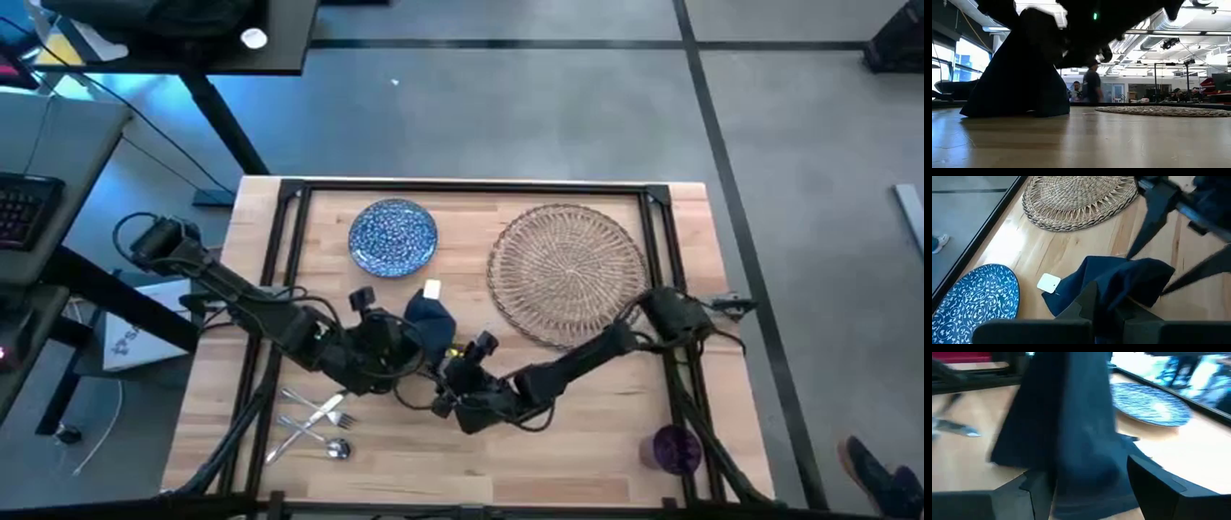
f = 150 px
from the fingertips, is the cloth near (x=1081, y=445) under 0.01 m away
No

